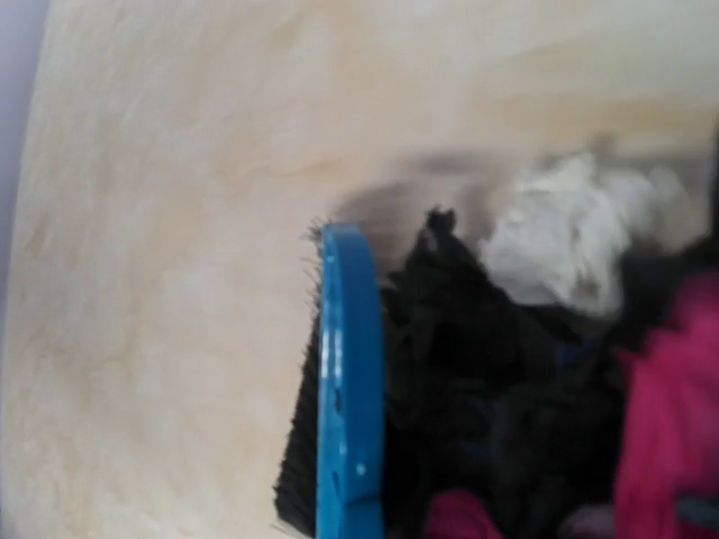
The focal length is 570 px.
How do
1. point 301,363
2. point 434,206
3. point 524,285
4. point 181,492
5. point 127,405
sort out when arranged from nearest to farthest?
1. point 524,285
2. point 434,206
3. point 301,363
4. point 181,492
5. point 127,405

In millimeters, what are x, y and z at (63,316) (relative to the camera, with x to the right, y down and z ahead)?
(-188, 30, 347)

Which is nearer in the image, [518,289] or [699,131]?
[699,131]

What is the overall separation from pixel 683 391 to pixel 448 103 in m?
0.094

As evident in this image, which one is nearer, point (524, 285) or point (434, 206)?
point (524, 285)

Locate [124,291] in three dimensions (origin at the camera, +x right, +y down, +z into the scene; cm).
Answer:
(-11.7, 1.1, 28.0)

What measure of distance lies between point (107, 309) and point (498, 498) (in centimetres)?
24.8

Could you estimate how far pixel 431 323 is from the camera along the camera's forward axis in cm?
12.8

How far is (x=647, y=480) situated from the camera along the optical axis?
8.6cm

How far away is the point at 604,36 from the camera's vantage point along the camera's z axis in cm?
11.7

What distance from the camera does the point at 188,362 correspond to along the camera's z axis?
23.1 cm

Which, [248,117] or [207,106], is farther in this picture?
[207,106]

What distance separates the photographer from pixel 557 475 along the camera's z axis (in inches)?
3.95

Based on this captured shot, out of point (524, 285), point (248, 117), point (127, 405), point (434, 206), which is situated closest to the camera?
point (524, 285)

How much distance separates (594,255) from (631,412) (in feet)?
0.119

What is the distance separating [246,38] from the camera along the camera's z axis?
21.6cm

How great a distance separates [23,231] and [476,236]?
0.427m

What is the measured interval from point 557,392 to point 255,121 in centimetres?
15.0

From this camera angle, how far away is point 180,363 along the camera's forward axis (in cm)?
23.5

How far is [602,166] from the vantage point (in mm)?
118

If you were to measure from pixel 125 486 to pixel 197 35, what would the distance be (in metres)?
0.224

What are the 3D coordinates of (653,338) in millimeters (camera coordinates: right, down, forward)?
(53, 12, 95)

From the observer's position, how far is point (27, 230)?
42.6 cm
